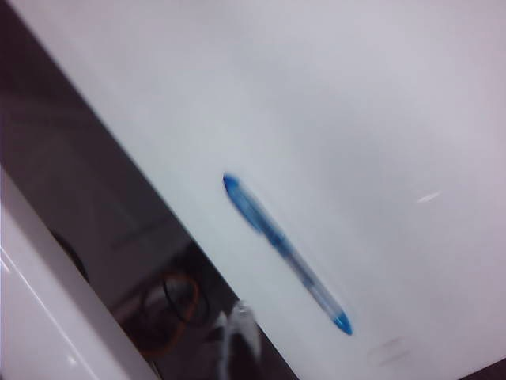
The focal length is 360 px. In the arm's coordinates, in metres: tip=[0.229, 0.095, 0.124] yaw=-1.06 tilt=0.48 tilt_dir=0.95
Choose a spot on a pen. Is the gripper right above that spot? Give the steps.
Pen: at (285, 252)
Spot straight below the gripper: (301, 210)
Error right in the image ≈ -0.012 m
Error up in the image ≈ -0.034 m
Image right, in the arm's axes = (cos(yaw), sin(yaw)) = (cos(-1.06), sin(-1.06)) = (0.489, -0.872)
Image up, in the arm's axes = (-sin(yaw), cos(yaw)) = (0.872, 0.489)
Move = error right × image right + error up × image up = -0.012 × (0.489, -0.872) + (-0.034) × (0.872, 0.489) = (-0.036, -0.006) m
Goal = tip + move = (0.229, 0.095) + (-0.036, -0.006) = (0.193, 0.089) m
Distance to move = √((-0.036)² + (-0.006)²) = 0.036 m
Lined up (within 0.02 m)? 0.036 ≥ 0.02, so no
